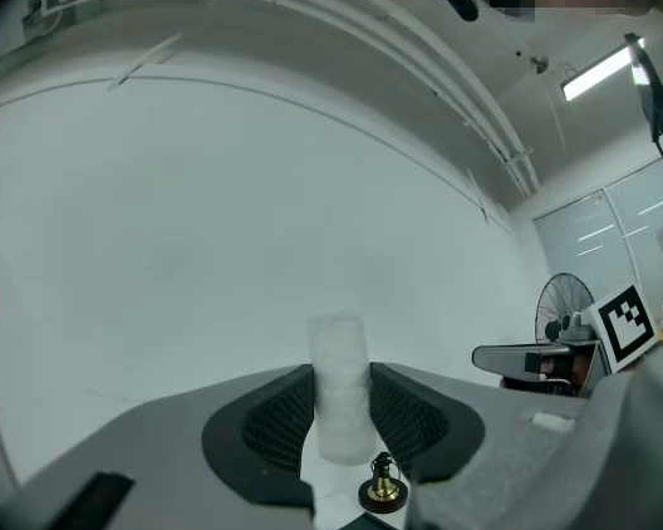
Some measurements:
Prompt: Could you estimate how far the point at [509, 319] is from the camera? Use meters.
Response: 1.051 m

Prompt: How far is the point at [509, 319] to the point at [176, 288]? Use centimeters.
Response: 184.3 cm

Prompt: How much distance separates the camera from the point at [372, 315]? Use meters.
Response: 0.558 m

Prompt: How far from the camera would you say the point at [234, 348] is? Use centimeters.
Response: 38.1 cm

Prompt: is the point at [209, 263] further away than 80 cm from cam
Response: no

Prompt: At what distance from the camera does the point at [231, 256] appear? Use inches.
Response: 17.4 in

